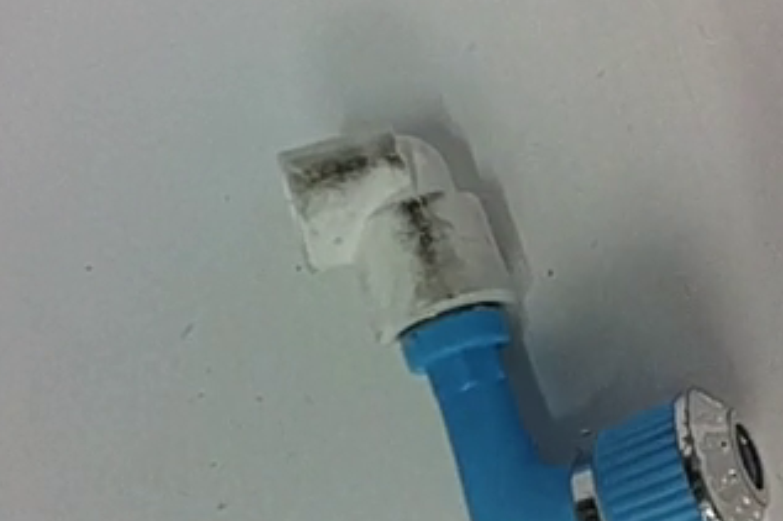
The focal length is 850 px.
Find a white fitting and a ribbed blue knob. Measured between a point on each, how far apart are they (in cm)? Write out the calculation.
White fitting: pixel (381, 211), depth ≈ 23.2 cm
Ribbed blue knob: pixel (650, 507), depth ≈ 17.1 cm
Offset across the image ≈ 9.0 cm
Depth offset = 23.2 − 17.1 = 6.1 cm
Straight-line distance = √(offset across the image² + depth offset²) = √(9.0² + 6.1²) = 10.9 cm
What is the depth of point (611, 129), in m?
0.226
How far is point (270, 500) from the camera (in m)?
0.266
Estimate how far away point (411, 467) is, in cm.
24.2
